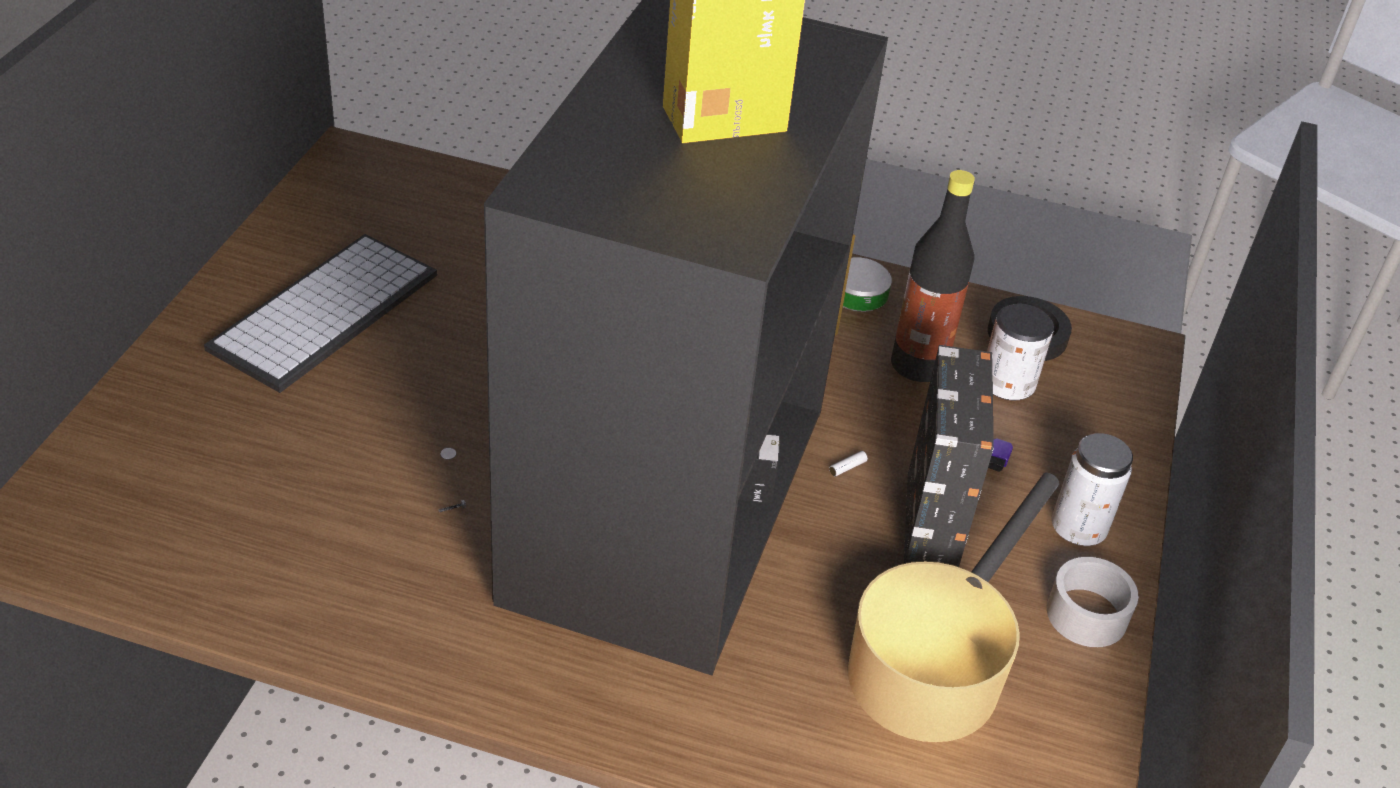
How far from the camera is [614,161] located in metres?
1.41

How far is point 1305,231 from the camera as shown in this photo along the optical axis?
174.8 centimetres

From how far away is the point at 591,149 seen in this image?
142.4 centimetres

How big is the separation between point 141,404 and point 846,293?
3.044ft

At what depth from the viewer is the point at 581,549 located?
1.60 meters

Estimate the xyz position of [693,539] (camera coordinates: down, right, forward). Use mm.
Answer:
(144, -6, 1535)

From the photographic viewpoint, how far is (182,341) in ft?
6.53

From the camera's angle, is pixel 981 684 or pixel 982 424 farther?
pixel 982 424

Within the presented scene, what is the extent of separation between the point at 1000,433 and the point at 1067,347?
0.21m

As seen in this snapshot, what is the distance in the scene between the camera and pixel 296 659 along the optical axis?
164.0 cm

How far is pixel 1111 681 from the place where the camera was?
170.3cm

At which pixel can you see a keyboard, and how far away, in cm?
(320,312), 202.7 cm

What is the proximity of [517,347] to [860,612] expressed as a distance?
47.1cm

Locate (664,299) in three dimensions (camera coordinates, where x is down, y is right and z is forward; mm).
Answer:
(-82, -31, 1348)

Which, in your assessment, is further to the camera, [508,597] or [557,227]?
[508,597]

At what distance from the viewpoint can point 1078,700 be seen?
1.68 m

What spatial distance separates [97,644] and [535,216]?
111.9 cm

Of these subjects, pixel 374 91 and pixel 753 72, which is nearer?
pixel 753 72
